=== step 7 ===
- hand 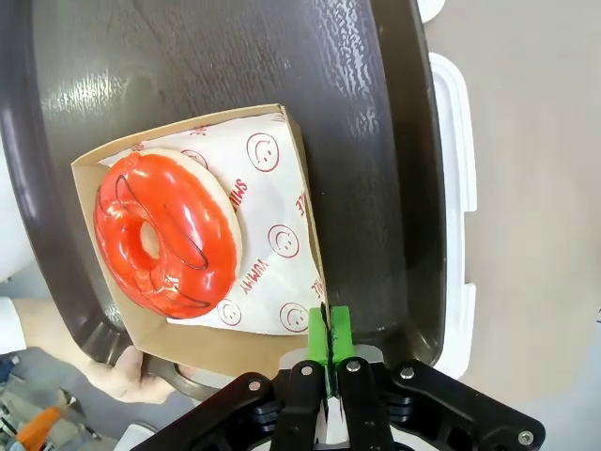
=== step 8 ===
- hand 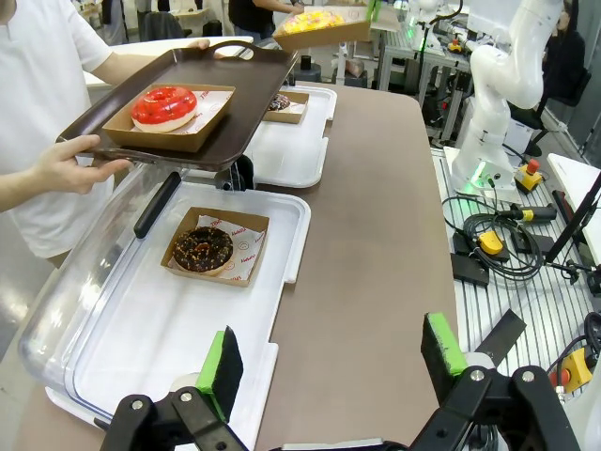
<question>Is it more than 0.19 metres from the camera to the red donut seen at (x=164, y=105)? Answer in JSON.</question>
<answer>{"estimate": true}</answer>
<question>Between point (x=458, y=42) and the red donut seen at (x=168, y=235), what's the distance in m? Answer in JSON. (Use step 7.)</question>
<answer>{"estimate_m": 0.357}</answer>
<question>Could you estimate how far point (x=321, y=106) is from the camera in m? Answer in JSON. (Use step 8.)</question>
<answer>{"estimate_m": 0.880}</answer>
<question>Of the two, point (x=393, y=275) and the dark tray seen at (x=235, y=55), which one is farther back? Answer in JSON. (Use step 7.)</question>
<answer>{"estimate": "point (x=393, y=275)"}</answer>
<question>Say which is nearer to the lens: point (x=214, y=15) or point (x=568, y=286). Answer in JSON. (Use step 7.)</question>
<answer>{"estimate": "point (x=214, y=15)"}</answer>
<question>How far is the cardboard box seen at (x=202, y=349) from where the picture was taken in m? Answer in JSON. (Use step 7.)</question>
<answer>{"estimate_m": 0.205}</answer>
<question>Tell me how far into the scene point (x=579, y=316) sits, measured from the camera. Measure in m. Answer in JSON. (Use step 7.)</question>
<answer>{"estimate_m": 0.402}</answer>
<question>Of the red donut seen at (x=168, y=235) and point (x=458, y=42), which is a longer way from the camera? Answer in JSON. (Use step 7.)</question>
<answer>{"estimate": "point (x=458, y=42)"}</answer>
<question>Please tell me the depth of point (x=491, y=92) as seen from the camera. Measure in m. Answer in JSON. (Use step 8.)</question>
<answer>{"estimate_m": 0.760}</answer>
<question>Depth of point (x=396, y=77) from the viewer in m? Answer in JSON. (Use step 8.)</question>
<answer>{"estimate_m": 2.810}</answer>
